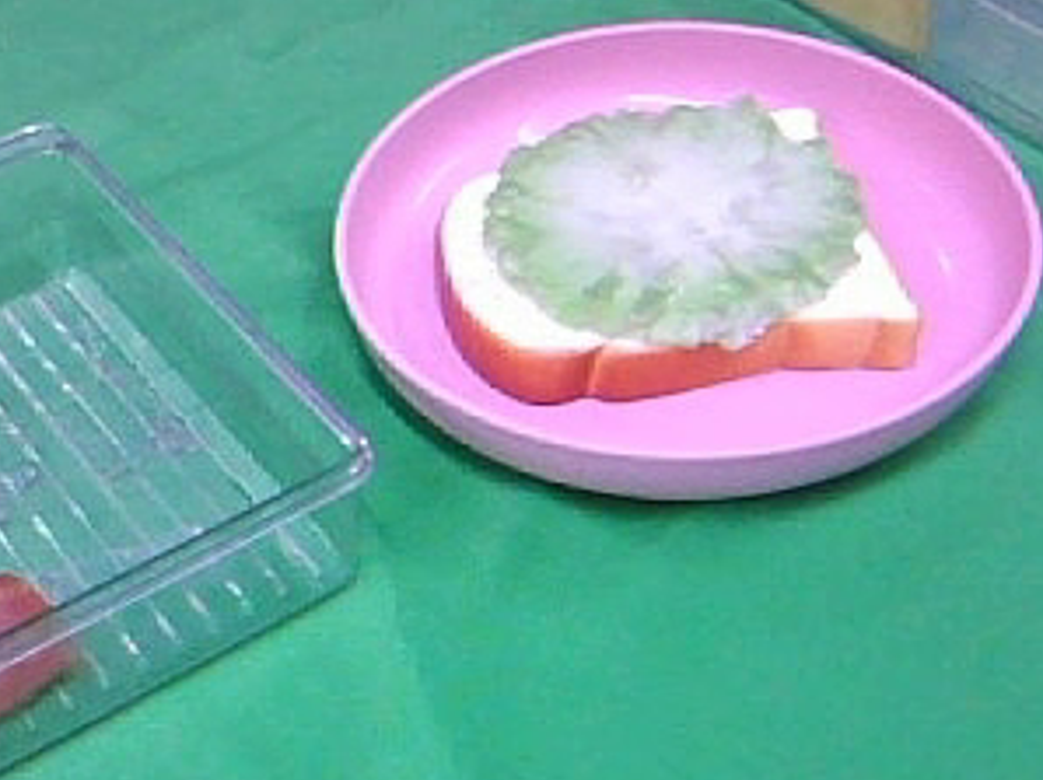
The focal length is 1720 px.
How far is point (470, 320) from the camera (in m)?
0.518
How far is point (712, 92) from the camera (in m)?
0.589
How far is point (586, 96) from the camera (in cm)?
59.0
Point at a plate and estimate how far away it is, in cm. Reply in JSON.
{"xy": [946, 194], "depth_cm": 54.6}
